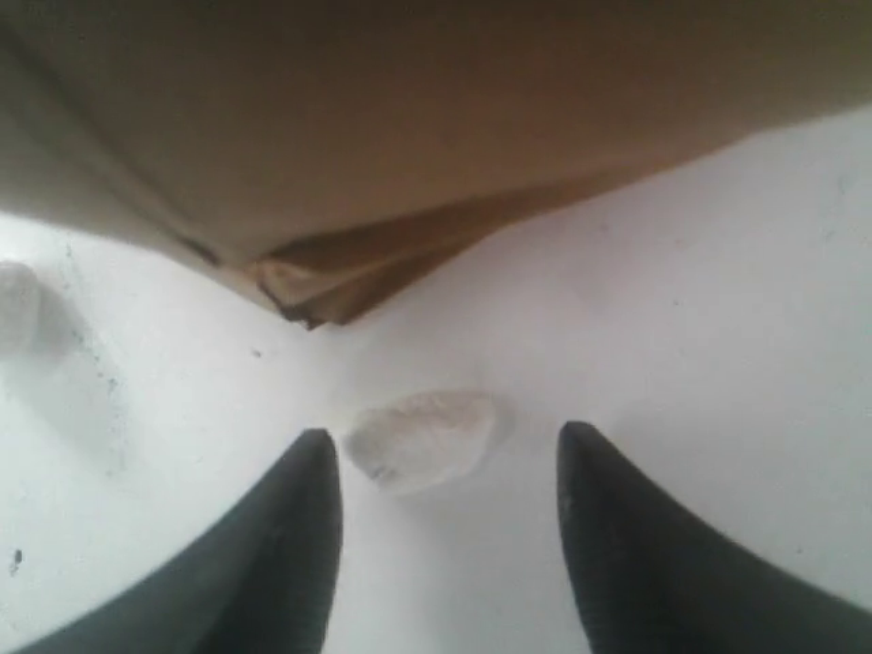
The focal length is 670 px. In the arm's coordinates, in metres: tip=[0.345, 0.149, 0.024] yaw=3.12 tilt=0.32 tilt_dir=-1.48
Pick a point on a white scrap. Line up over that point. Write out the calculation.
White scrap: pixel (417, 440)
Going straight down, the gripper lands at: (433, 451)
Gap right in the image ≈ -0.003 m
Gap up in the image ≈ 0.002 m
Image right, in the arm's axes = (cos(yaw), sin(yaw)) = (cos(3.12), sin(3.12)) = (-1.000, 0.022)
Image up, in the arm's axes = (-sin(yaw), cos(yaw)) = (-0.022, -1.000)
Move = gap right * image right + gap up * image up = -0.003 * (-1.000, 0.022) + 0.002 * (-0.022, -1.000) = (0.003, -0.002) m
Target = tip + move = (0.345, 0.149) + (0.003, -0.002) = (0.348, 0.147) m
Distance to move = sqrt(0.003^2 + (-0.002)^2) = 0.004 m
Lined up to begin with (within 0.02 m)? 0.004 < 0.02, so yes
